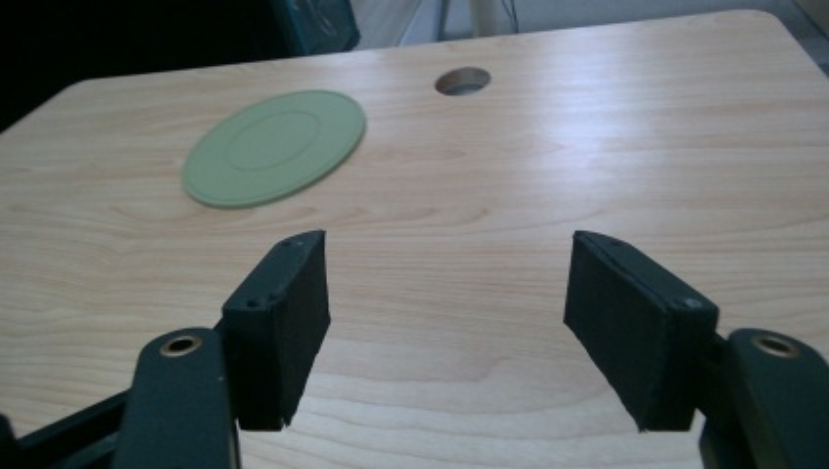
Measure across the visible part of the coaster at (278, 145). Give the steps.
Actual size: about 15.4 cm
Opposite edges: (189, 191), (358, 106)
Size in the image = sqrt((358 - 189)^2 + (191 - 106)^2) = 189 px
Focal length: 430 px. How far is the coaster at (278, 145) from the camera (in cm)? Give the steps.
Depth = focal length * actual size / size in the image = 430 * 15.4 / 189 = 35.0 cm
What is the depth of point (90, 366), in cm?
24.0
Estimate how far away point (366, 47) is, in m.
1.97
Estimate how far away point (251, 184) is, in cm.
32.1
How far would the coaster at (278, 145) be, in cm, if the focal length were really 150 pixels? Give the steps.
Depth = focal length * actual size / size in the image = 150 * 15.4 / 189 = 12.2 cm
